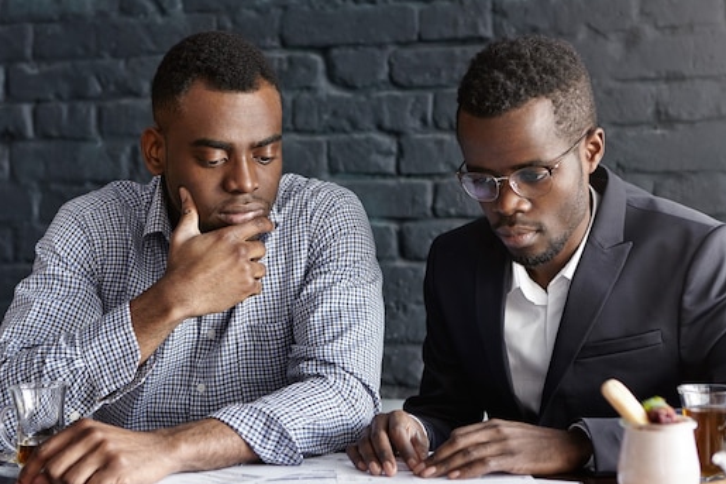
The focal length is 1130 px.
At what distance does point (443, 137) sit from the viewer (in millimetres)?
2640

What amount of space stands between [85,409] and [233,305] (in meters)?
0.32

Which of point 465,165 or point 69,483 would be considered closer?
point 69,483

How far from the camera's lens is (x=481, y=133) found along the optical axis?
1963 mm

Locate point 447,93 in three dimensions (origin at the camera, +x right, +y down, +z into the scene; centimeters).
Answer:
(20, -35, 264)

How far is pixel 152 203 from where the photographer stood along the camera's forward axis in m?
2.32

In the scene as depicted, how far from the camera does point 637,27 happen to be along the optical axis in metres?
2.53

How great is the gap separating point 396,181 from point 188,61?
2.15ft

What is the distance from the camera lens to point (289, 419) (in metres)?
1.83

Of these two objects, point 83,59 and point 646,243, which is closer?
point 646,243

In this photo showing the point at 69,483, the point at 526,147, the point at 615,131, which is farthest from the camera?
the point at 615,131

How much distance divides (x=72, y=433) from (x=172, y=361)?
515 mm

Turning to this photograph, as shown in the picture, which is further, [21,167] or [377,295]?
[21,167]

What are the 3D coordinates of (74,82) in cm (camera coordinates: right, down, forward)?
(-72, -40, 282)

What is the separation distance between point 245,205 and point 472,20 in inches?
32.0

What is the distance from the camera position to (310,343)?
208 centimetres

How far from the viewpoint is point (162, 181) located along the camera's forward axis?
233cm

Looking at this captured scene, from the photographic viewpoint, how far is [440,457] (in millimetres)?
1647

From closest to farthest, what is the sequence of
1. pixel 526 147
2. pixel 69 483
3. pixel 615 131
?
1. pixel 69 483
2. pixel 526 147
3. pixel 615 131

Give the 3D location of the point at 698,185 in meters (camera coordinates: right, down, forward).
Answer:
(0.75, -0.13, 2.52)

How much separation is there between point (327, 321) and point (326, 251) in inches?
7.1

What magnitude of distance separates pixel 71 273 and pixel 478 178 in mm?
839

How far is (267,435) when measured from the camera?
5.88 feet
